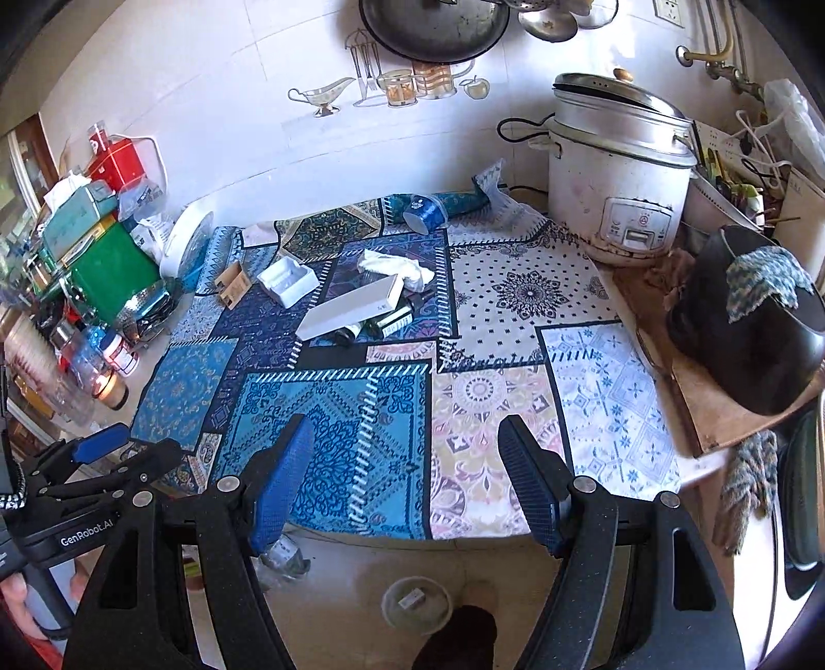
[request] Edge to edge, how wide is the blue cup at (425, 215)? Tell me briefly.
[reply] I'd say 71 millimeters.
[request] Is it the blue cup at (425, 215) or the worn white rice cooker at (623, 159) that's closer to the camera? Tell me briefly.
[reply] Closer: the worn white rice cooker
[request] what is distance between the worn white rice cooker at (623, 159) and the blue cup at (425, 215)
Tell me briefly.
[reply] approx 336 millimeters
